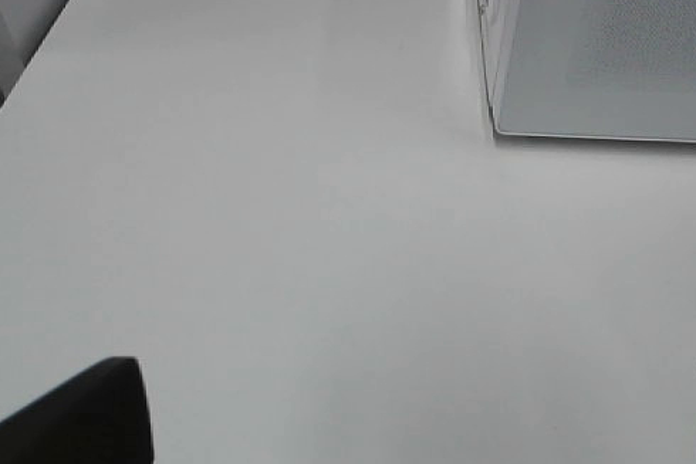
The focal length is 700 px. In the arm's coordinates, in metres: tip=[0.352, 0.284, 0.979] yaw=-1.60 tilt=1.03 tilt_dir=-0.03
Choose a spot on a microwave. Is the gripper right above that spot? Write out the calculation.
Microwave: pixel (688, 41)
Where the gripper would land: below the image
Gap right in the image ≈ 0.176 m
Gap up in the image ≈ 0.333 m
Image right, in the arm's axes = (cos(yaw), sin(yaw)) = (cos(-1.60), sin(-1.60)) = (-0.029, -1.000)
Image up, in the arm's axes = (-sin(yaw), cos(yaw)) = (1.000, -0.029)
Move = gap right × image right + gap up × image up = 0.176 × (-0.029, -1.000) + 0.333 × (1.000, -0.029) = (0.328, -0.186) m
New position = tip + move = (0.352, 0.284) + (0.328, -0.186) = (0.680, 0.098) m
Length of the move = √(0.328² + (-0.186)²) = 0.377 m
Lined up (within 0.02 m)? 0.377 ≥ 0.02, so no
